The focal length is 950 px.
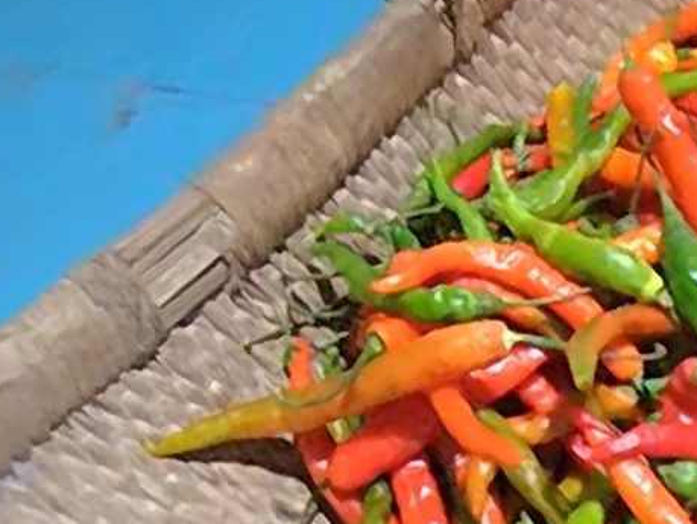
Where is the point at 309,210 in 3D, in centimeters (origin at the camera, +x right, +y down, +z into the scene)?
(-1.6, -2.1, 39.1)

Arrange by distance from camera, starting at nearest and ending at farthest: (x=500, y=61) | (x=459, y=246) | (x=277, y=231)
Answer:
(x=459, y=246)
(x=277, y=231)
(x=500, y=61)

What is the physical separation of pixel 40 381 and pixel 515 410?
16.6cm

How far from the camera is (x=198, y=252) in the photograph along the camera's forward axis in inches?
14.05

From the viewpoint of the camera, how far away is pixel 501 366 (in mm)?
339

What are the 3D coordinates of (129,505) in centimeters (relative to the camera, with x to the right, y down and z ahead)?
(-7.9, 8.7, 34.7)

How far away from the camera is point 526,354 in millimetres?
341

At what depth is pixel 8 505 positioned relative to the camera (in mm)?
330

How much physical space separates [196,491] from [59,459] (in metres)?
0.052

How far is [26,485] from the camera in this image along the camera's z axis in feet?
1.091

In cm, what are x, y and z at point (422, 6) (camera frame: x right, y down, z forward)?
(3.3, -11.2, 41.1)

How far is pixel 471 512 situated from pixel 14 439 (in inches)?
6.26

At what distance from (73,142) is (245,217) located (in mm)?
780

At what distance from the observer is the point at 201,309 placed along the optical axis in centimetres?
37.0

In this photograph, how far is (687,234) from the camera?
0.311m

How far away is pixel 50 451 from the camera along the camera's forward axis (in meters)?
0.336

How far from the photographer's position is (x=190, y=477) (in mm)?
360

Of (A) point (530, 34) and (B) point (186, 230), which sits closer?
(B) point (186, 230)

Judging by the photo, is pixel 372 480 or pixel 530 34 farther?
pixel 530 34

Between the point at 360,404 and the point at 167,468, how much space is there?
0.285ft

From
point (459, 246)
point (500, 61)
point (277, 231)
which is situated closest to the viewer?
point (459, 246)

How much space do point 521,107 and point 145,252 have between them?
0.697 ft

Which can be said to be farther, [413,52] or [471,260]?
[413,52]
